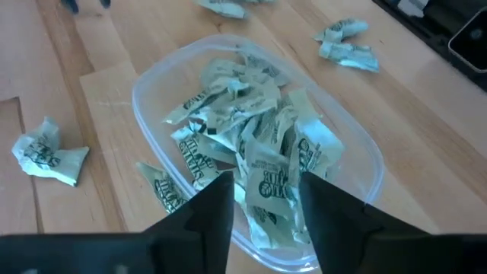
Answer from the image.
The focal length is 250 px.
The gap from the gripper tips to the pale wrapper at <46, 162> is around 0.14 m.
